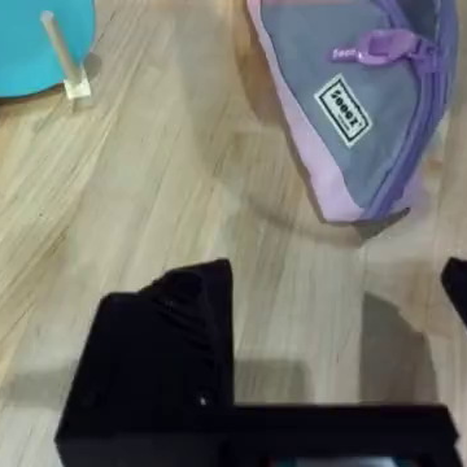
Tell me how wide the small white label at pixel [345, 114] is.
Around 19 millimetres, I'd say.

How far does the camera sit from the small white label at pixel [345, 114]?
It's 282 millimetres away.

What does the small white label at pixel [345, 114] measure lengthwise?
Looks like 39 millimetres.

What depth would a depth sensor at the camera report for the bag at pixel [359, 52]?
I'd estimate 263 millimetres.

